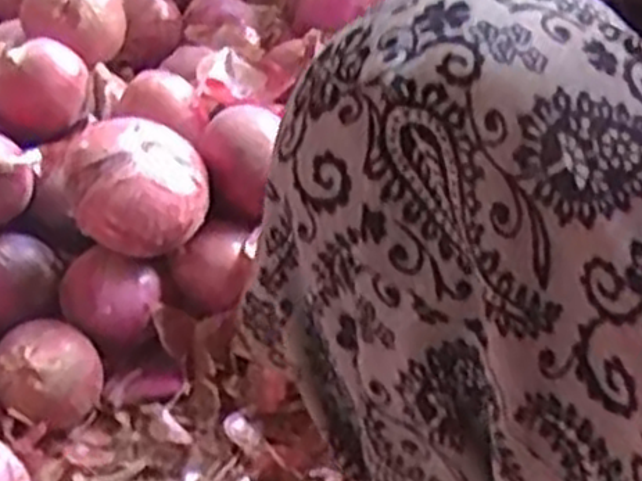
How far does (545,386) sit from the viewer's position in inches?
11.60

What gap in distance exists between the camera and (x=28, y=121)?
0.783 m

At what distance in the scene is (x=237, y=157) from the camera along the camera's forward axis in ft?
2.465

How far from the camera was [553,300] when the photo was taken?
0.288m

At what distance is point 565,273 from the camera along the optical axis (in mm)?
283

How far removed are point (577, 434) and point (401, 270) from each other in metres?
0.070

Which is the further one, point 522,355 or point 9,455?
point 9,455

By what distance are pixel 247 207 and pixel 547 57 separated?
47.7 centimetres

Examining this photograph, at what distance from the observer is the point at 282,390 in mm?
730

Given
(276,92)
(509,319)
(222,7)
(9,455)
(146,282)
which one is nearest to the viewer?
(509,319)

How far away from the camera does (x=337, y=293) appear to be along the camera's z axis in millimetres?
328

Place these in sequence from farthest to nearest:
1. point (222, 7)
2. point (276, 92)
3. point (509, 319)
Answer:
1. point (222, 7)
2. point (276, 92)
3. point (509, 319)

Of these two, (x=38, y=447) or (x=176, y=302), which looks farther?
(x=176, y=302)

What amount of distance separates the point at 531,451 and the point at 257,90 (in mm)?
600

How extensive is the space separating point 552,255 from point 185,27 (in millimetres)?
689

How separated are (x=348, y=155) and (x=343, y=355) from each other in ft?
0.242

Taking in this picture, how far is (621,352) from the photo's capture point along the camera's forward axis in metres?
0.281

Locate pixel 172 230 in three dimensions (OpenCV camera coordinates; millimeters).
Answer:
(-107, -7, 717)

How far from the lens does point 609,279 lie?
0.906 feet

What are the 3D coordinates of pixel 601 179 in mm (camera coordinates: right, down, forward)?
(77, -17, 280)

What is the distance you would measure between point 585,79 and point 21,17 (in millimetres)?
670

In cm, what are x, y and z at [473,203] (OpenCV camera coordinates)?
(4.2, -1.0, 28.1)

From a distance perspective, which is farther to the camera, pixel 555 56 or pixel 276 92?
pixel 276 92
